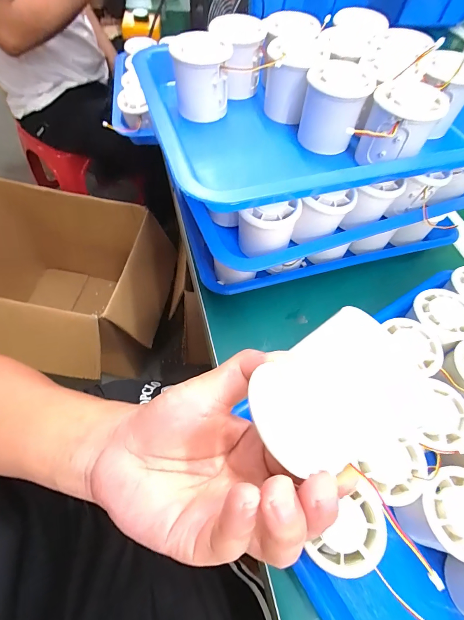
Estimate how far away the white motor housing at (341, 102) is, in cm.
29.4
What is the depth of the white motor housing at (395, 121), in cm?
27.2
